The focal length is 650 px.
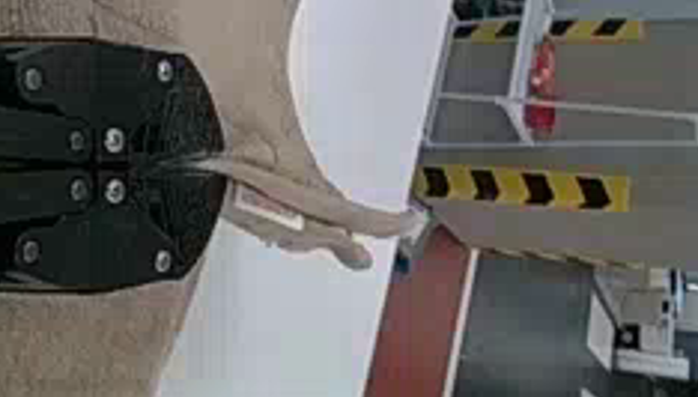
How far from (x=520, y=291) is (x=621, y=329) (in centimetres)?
509.2

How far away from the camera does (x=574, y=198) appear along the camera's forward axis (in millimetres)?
2070

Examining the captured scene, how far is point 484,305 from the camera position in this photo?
3.44 metres

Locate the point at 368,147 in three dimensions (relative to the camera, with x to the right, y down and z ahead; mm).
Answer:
(16, -38, 484)

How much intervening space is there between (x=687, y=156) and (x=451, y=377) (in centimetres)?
162.6

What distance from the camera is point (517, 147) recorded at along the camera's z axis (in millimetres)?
2174

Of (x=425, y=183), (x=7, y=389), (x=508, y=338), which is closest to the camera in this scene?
(x=7, y=389)

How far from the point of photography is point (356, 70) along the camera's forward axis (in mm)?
463

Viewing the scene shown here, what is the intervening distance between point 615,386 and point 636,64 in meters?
7.14

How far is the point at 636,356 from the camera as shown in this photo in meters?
8.07

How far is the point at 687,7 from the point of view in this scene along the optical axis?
6.816 ft

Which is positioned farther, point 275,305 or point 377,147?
point 377,147

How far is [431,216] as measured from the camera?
223.9 cm

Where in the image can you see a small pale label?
(263, 207)

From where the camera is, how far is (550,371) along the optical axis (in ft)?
15.85

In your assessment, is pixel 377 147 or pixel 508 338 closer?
pixel 377 147

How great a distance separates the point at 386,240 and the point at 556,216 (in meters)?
1.88

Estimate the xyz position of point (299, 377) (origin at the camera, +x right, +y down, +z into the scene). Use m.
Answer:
(-0.030, 0.115, 0.432)
